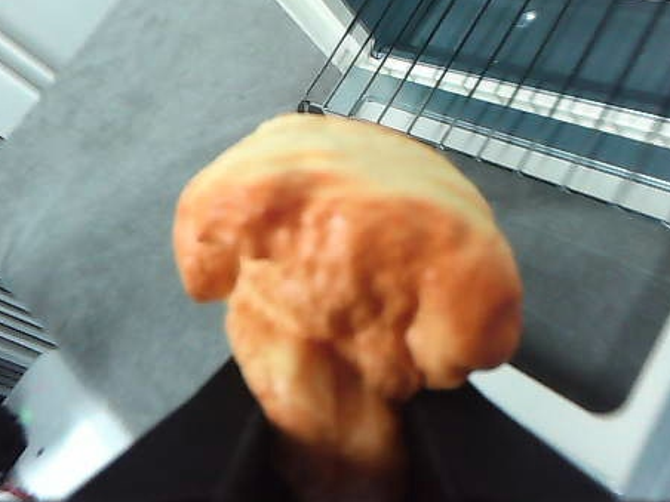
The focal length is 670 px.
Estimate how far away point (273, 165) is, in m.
0.086
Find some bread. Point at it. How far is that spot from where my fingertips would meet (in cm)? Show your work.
Where the fingertips would meet: at (339, 319), depth ≈ 12.3 cm
Bread: at (344, 286), depth ≈ 7.8 cm
Ahead = object depth − fingertip depth = 7.8 − 12.3 = -4.5 cm
Right of the fingertips ≈ 0.0 cm
Down from the fingertips ≈ -1.5 cm
Total distance = √(ahead² + right² + down²) = √((-4.5)² + 0.0² + (-1.5)²) = 4.7 cm
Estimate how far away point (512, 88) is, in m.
0.384
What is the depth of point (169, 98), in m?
0.655
